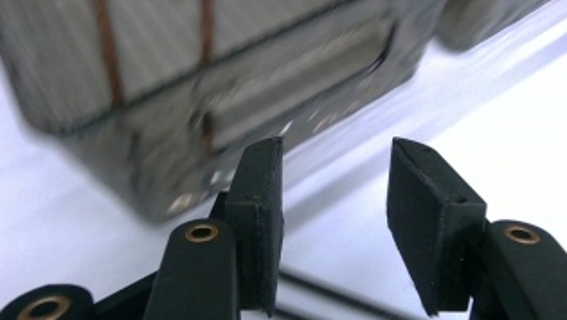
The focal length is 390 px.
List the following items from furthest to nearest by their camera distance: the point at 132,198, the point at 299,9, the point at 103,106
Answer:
the point at 299,9 → the point at 103,106 → the point at 132,198

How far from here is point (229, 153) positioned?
0.490 feet

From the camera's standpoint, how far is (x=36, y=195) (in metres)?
0.18

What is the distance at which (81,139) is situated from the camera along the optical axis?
104 millimetres

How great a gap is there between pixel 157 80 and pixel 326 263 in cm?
12.4

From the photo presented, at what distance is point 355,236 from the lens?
0.16m

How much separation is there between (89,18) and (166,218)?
0.13 m

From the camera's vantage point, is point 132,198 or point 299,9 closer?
point 132,198

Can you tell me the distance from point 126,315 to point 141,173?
0.223 ft

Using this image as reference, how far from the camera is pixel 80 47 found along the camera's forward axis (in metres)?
0.21

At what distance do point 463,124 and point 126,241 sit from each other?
16.2 cm

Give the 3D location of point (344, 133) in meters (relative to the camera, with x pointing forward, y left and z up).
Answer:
(0.184, -0.029, 0.013)

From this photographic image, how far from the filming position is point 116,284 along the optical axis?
0.521ft

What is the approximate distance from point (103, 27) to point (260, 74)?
142 millimetres

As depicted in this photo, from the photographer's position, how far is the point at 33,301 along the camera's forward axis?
6.1cm

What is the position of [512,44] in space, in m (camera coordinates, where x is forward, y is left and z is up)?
(0.204, -0.125, 0.063)

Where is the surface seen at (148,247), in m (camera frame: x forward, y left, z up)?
(0.165, 0.056, -0.036)

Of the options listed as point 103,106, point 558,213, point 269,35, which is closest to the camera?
point 269,35

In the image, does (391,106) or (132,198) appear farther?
(391,106)

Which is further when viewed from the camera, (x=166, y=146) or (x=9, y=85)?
(x=9, y=85)

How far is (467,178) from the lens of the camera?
172 mm

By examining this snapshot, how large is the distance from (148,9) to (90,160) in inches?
5.42

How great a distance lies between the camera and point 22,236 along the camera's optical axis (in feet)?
0.56
